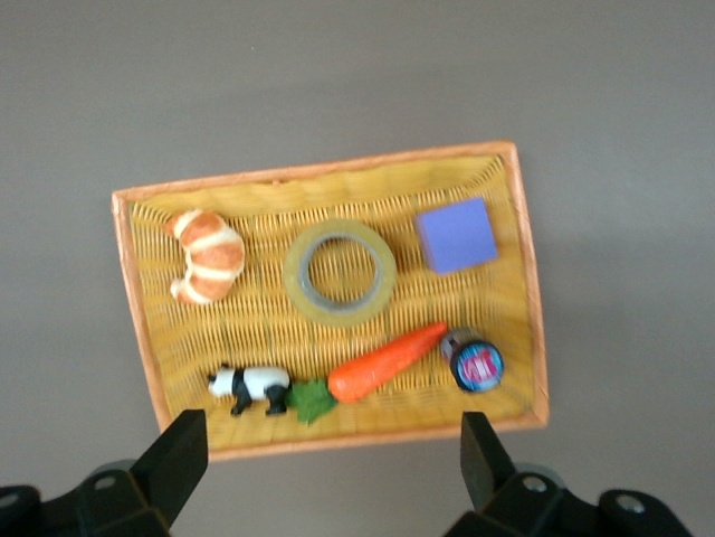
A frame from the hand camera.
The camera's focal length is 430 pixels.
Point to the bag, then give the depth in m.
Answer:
Not found
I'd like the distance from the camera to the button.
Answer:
Not in this picture
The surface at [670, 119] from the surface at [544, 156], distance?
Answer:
0.140 metres
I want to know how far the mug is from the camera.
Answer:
Not found
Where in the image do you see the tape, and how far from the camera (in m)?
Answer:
[341, 272], 0.483 metres
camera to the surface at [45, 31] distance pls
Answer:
0.465 metres
